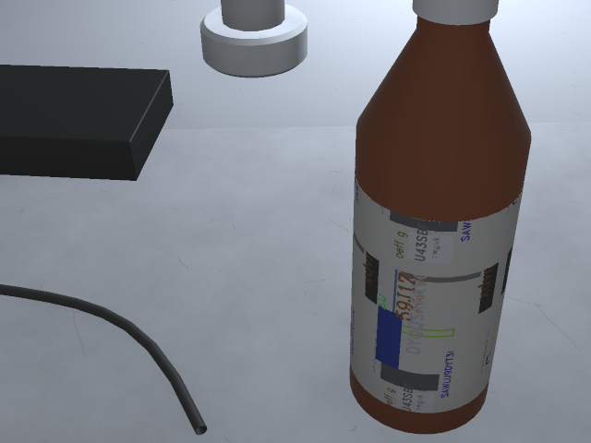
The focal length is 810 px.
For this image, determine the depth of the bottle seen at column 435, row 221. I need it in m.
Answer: 0.303
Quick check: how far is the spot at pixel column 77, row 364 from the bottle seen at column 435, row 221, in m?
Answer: 0.213
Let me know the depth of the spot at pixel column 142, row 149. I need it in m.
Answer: 0.563
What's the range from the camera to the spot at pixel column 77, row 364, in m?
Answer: 0.416
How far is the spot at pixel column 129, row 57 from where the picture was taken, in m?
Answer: 0.717
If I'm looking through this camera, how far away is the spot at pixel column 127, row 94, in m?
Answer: 0.588
